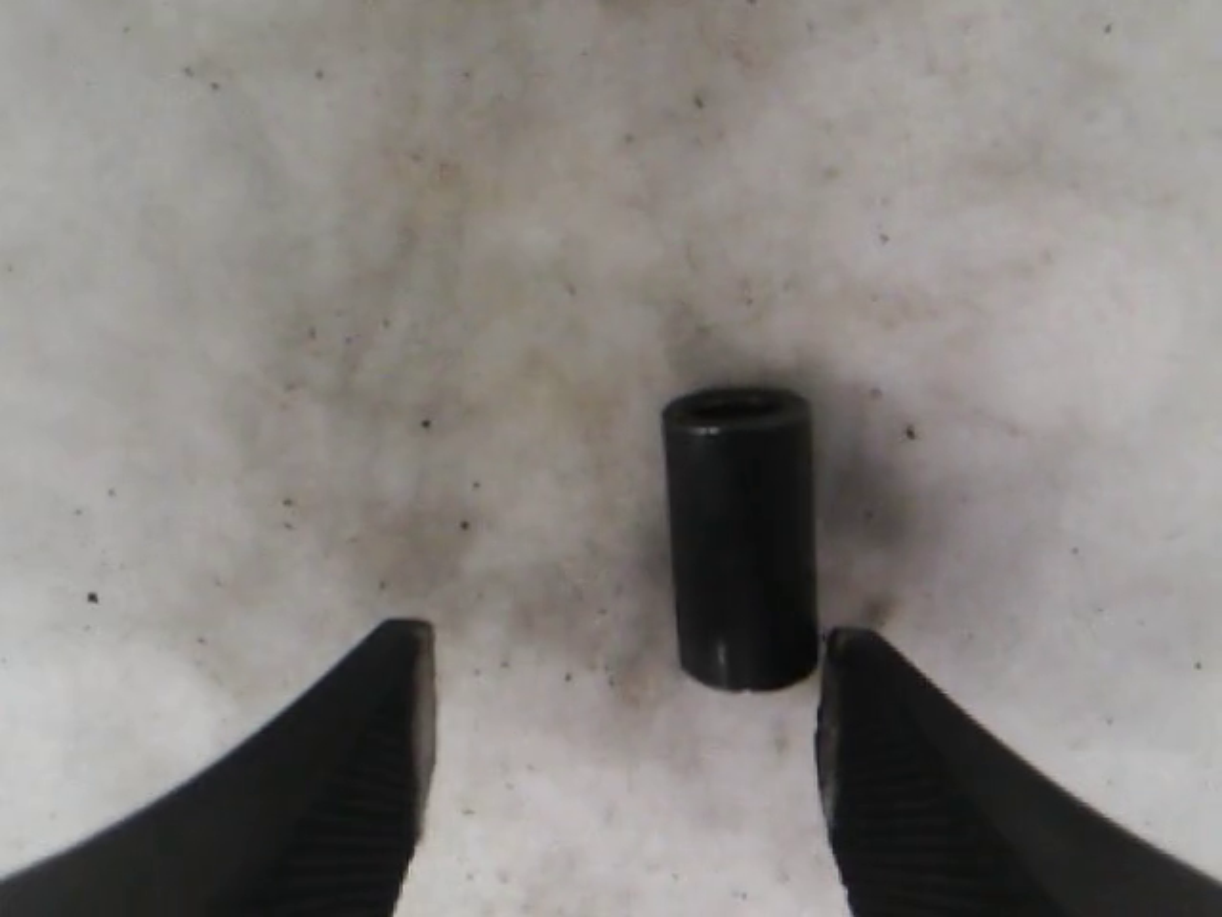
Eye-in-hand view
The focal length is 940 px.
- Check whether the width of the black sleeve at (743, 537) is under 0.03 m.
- Yep
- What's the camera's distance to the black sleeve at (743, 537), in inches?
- 4.4 in
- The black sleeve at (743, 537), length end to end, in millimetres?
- 37 mm
